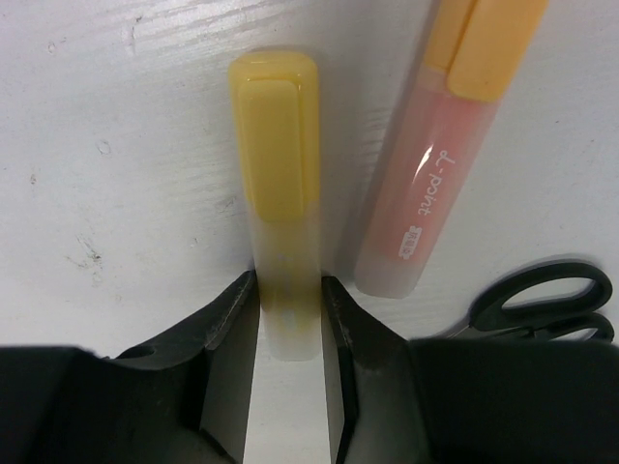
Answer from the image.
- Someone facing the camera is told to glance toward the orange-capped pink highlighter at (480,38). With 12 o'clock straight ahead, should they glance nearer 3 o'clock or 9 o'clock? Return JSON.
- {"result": "9 o'clock"}
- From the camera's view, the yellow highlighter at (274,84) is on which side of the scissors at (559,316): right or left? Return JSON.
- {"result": "left"}
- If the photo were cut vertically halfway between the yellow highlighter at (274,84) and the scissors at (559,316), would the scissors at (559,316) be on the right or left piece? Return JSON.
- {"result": "right"}
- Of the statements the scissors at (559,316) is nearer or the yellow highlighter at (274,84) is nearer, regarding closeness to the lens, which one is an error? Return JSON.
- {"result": "the scissors is nearer"}
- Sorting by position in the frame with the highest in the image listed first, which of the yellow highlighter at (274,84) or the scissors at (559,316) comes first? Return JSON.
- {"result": "the yellow highlighter"}
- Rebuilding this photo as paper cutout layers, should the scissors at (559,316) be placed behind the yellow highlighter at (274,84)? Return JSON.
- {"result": "yes"}
